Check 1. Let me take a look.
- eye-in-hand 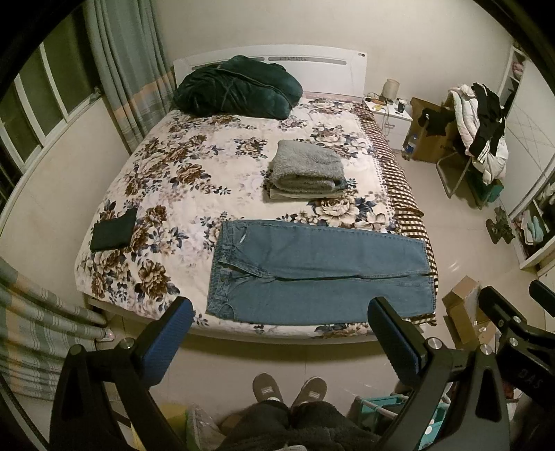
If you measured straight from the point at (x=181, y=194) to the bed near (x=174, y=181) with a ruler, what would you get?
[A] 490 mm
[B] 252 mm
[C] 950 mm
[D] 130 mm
D
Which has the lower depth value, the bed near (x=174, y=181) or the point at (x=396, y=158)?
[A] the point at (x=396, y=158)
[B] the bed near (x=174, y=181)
B
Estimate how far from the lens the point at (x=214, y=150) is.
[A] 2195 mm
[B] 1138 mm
B
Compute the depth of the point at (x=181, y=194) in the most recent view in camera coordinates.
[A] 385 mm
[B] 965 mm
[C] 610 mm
B
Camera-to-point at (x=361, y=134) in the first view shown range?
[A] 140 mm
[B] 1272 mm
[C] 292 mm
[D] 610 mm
B
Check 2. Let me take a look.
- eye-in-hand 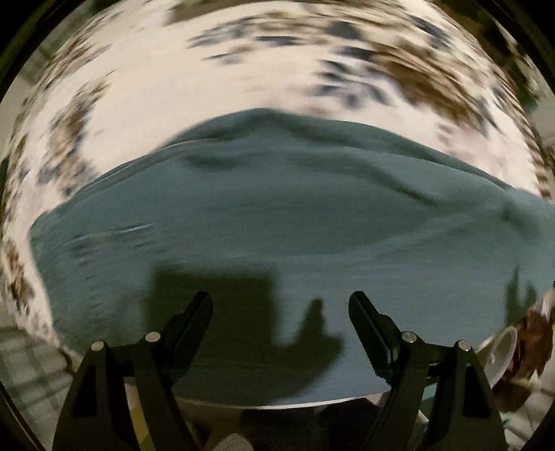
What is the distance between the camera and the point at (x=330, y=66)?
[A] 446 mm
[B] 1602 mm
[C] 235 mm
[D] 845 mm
C
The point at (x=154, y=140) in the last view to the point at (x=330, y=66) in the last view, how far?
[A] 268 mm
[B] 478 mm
A
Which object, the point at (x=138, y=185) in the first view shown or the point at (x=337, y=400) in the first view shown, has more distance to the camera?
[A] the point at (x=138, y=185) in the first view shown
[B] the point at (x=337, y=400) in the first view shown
A
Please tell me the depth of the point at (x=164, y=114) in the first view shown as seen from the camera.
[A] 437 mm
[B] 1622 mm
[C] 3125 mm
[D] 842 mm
B
